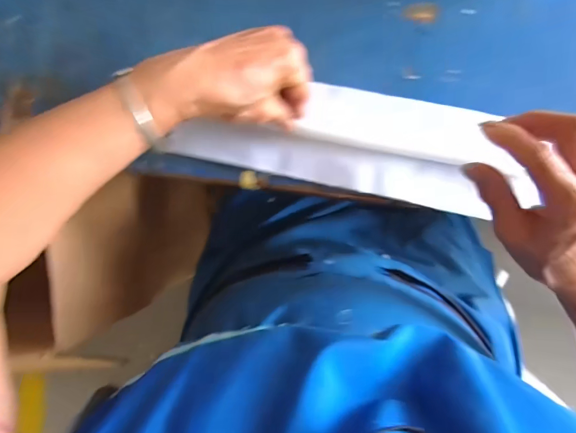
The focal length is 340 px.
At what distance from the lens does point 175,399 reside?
0.547 ft

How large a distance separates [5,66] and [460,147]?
443 mm

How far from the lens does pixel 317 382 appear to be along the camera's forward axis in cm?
16.0

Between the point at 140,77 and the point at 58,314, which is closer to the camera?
the point at 140,77

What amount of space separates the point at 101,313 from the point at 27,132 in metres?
0.307

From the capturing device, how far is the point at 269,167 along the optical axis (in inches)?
12.75

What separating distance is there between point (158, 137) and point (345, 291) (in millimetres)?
190

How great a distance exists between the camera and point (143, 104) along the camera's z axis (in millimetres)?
210

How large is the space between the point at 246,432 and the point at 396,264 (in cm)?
28.2

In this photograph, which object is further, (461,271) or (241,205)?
(241,205)

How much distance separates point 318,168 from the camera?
0.318 metres

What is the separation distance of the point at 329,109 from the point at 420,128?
0.081 metres

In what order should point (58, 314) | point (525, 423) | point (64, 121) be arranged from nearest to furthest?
point (525, 423) < point (64, 121) < point (58, 314)

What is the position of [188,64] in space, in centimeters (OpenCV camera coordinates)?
(-6.2, -9.6, 21.3)

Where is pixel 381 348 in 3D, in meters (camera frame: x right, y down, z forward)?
(0.049, 0.069, 0.177)

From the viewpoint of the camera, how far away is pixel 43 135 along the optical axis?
204 millimetres

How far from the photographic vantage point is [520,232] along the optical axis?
22.8 centimetres

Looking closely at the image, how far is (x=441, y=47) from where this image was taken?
12.64 inches

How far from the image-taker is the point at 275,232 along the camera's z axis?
1.433ft

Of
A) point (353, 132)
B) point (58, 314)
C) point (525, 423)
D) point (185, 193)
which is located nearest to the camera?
point (525, 423)

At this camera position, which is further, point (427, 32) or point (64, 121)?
point (427, 32)

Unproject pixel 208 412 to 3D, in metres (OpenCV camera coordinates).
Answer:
(-0.037, 0.092, 0.158)

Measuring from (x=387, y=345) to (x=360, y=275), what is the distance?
145mm
